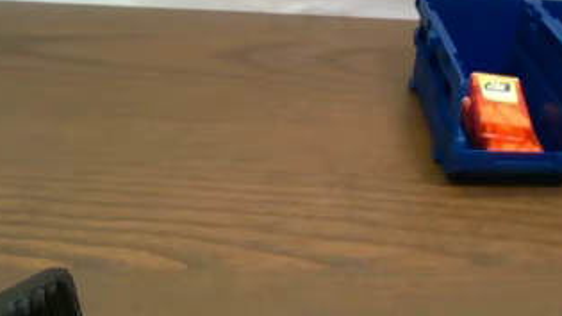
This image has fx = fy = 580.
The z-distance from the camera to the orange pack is 396 mm.
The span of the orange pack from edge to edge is 44 mm.
